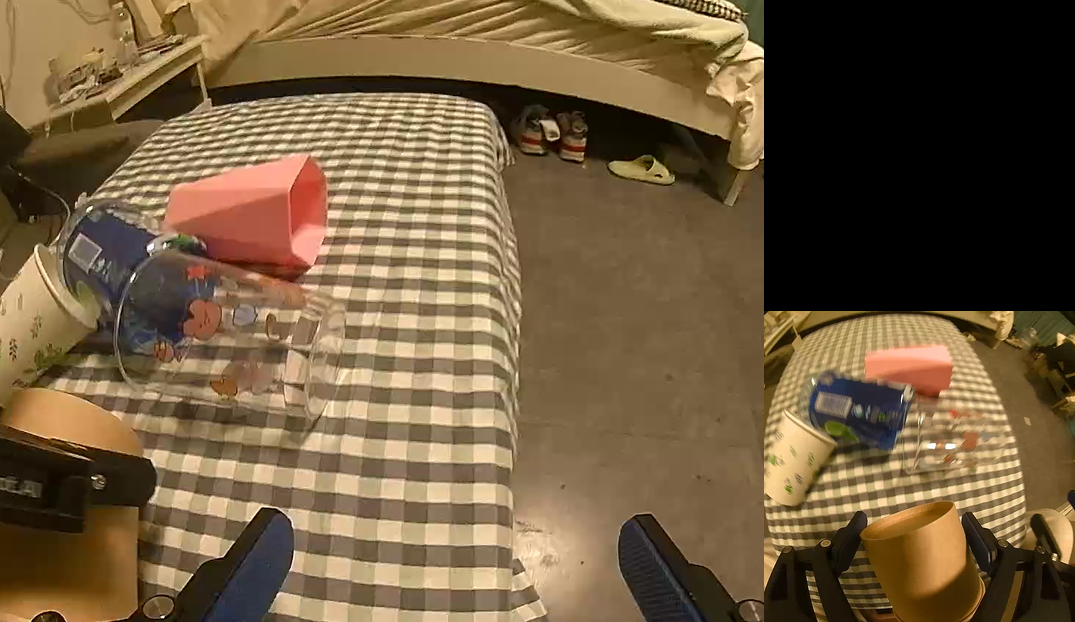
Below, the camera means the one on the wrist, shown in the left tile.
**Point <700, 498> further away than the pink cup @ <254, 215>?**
yes

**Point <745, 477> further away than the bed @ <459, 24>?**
no

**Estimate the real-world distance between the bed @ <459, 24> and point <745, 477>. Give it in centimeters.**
134.4

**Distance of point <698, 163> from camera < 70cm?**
no

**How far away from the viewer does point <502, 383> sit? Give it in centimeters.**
21.5

